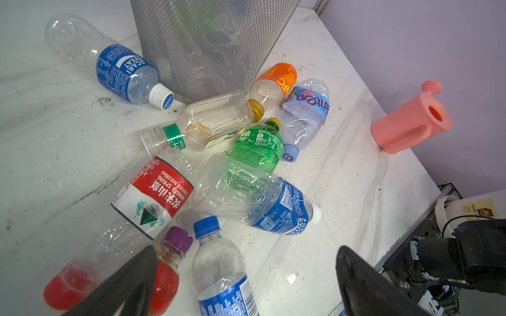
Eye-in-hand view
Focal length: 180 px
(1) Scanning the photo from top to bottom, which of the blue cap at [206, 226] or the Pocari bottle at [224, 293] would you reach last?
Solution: the Pocari bottle
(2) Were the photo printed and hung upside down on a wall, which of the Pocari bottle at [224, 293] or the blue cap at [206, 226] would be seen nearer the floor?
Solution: the blue cap
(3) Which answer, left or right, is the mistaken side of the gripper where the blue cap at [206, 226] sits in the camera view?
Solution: right
